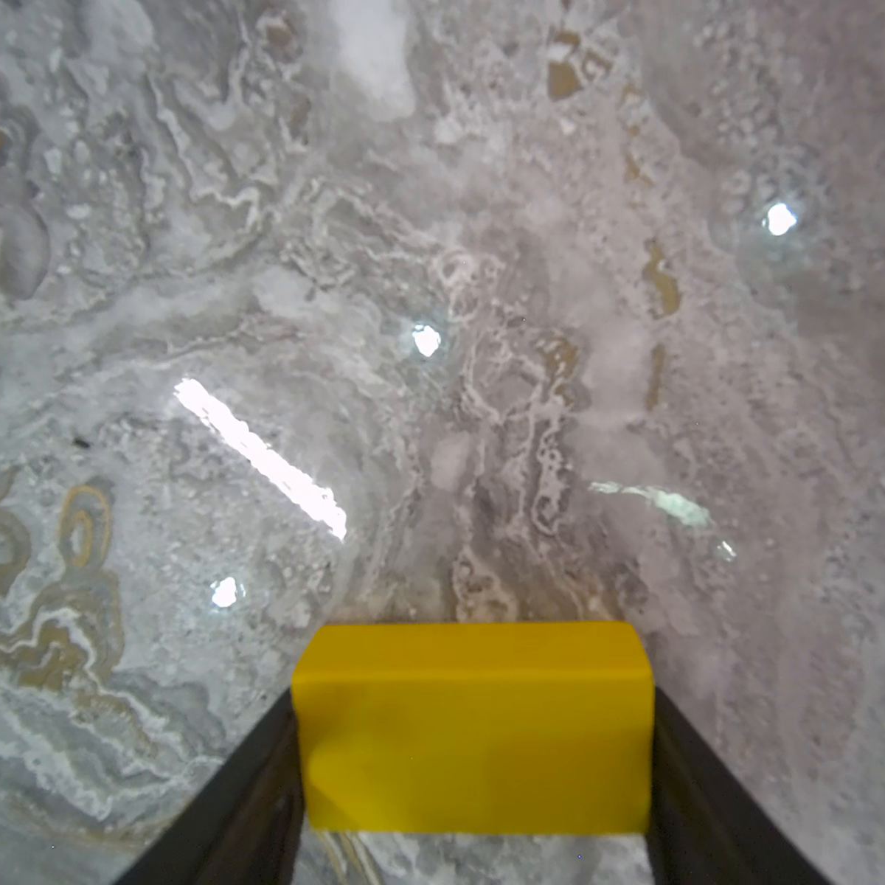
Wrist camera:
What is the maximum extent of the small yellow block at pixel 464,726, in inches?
2.3 in
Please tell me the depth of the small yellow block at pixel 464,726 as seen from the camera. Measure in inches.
3.2 in
